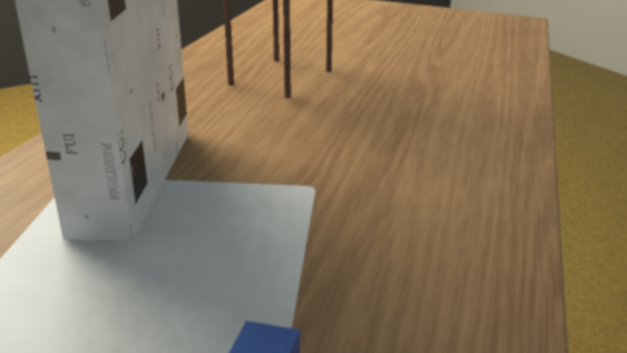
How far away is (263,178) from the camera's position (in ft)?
1.996

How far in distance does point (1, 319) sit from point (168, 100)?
0.239 meters

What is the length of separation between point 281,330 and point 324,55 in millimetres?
609

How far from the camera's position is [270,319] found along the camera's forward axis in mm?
440

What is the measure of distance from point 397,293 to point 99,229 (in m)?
0.233

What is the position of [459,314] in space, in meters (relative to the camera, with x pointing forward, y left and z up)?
(0.441, -0.101, -0.095)

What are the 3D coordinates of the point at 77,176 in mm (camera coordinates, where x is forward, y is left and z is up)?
(493, 172, 1)

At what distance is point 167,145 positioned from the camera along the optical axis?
60.9 centimetres

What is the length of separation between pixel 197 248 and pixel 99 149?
10.3cm

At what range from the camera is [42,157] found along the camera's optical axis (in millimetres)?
644

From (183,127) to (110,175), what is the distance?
182 mm

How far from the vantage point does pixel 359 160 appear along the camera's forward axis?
640 mm

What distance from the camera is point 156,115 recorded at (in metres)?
0.569

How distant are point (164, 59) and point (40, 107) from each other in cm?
14.3

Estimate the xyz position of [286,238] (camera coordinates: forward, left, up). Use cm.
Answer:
(52.2, 2.1, -5.0)

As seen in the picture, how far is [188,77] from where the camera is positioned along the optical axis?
0.840 meters

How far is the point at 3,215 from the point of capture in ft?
1.818

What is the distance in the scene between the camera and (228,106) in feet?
2.489
